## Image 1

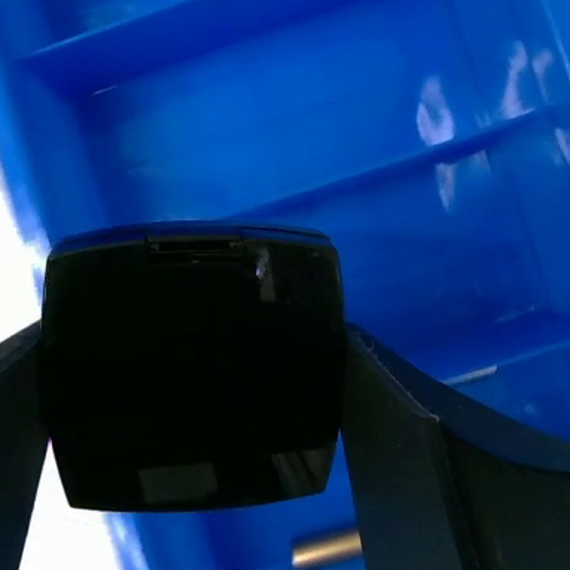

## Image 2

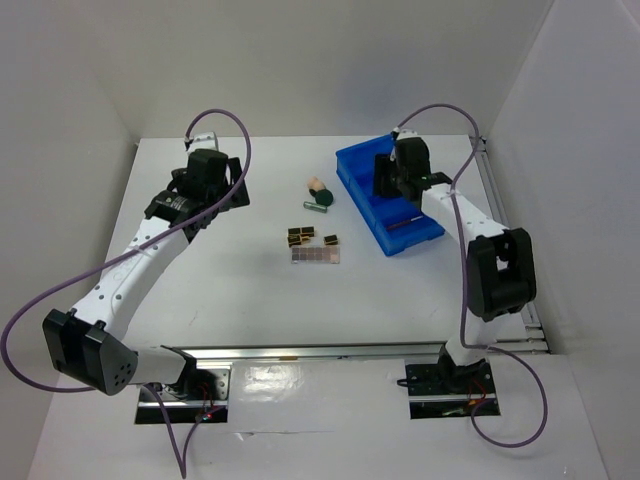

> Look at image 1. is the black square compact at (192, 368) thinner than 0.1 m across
yes
